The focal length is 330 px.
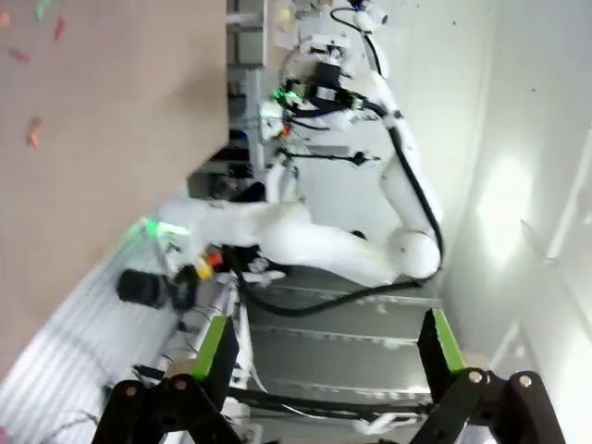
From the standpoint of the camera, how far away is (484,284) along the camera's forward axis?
2716 millimetres

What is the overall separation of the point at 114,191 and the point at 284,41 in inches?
70.52

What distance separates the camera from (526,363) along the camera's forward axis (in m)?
1.867

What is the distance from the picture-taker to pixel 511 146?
93.66 inches

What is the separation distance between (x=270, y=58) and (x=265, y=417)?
101.39 inches

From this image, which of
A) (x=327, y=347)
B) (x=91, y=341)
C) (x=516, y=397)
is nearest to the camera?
(x=516, y=397)

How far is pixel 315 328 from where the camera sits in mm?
3109

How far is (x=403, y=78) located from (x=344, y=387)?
286.7cm

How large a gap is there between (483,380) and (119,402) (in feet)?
0.361

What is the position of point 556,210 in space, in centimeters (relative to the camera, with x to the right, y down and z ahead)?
(169.6, -17.2, 177.1)

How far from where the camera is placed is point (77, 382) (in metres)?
0.505

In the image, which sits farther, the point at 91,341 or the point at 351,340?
the point at 351,340

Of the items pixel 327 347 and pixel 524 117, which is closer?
pixel 524 117

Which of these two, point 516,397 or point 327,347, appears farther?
point 327,347

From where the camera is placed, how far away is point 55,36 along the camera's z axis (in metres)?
0.266

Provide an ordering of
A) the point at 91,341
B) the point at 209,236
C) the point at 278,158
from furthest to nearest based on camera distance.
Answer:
the point at 278,158, the point at 209,236, the point at 91,341

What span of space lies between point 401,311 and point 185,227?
2.990m

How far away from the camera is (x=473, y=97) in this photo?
9.312ft

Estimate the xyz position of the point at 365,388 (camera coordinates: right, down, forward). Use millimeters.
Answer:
(523, 1244, 2512)

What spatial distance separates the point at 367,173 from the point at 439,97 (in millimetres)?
1099

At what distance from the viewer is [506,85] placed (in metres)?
2.396

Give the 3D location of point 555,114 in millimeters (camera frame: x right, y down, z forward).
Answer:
(1769, -852, 1743)

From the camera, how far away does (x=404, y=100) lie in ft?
9.842
